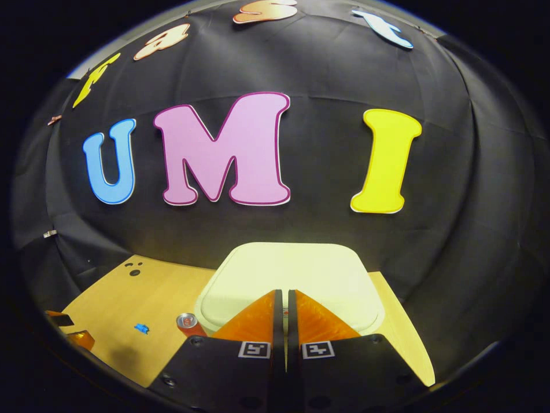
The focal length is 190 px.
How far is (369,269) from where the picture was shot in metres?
0.531

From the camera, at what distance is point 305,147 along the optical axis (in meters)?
0.381

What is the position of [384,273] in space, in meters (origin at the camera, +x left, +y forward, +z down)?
(-0.382, 0.527, 0.265)

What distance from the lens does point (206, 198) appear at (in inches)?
18.13

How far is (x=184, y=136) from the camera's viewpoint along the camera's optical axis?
15.17 inches

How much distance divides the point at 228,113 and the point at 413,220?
22.59 inches

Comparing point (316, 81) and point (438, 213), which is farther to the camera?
point (438, 213)

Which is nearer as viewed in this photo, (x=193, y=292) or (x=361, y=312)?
(x=361, y=312)

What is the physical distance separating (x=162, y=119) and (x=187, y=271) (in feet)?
2.022

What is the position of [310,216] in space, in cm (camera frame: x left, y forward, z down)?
(-8.8, 45.5, 2.9)

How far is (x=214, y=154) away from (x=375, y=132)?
14.60 inches

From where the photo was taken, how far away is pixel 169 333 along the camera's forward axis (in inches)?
12.73

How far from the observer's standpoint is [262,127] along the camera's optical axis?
36.8 cm

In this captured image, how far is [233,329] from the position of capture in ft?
0.274

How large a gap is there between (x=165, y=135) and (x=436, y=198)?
762mm

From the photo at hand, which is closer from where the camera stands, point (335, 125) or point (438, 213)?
point (335, 125)

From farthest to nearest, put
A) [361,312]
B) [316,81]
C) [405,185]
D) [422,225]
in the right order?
1. [422,225]
2. [405,185]
3. [316,81]
4. [361,312]

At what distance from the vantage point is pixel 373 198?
410 millimetres

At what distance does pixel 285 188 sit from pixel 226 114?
240 mm

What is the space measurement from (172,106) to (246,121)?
0.710ft

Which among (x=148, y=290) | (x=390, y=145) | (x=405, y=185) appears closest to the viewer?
(x=390, y=145)

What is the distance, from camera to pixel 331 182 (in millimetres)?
409

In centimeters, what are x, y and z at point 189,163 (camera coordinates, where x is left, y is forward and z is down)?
(21.2, 41.6, -12.2)
